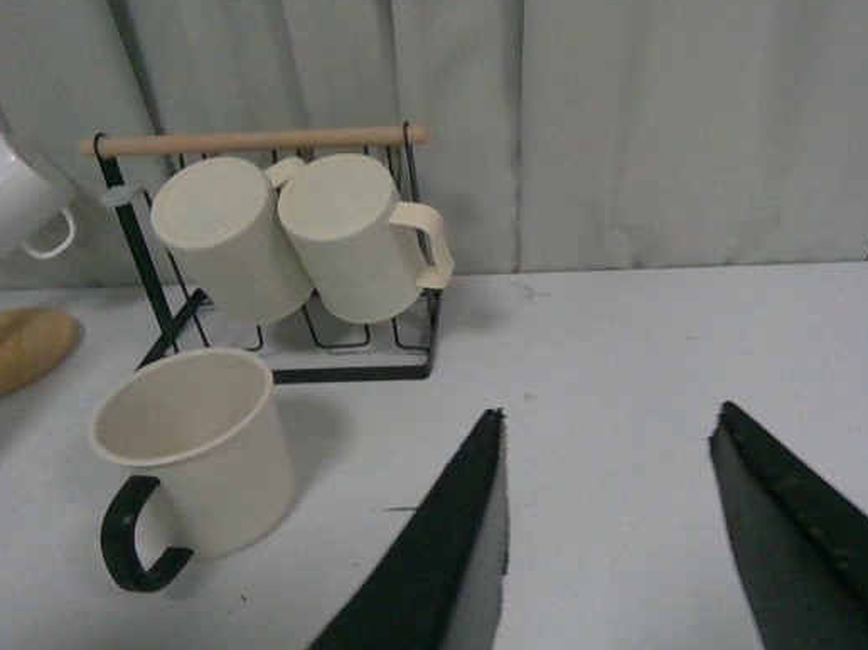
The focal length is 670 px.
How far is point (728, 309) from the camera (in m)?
0.595
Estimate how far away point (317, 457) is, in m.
0.444
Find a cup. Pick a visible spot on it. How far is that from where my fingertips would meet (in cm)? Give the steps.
Where the fingertips would meet: at (577, 419), depth ≈ 10.0 cm
Cup: at (192, 425), depth ≈ 41.6 cm
Ahead = object depth - fingertip depth = 41.6 - 10.0 = 31.6 cm
Right of the fingertips ≈ -21.5 cm
Down from the fingertips ≈ 7.5 cm
Straight-line distance = √(ahead² + right² + down²) = √(31.6² + (-21.5)² + 7.5²) = 38.9 cm
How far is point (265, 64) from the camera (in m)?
0.501
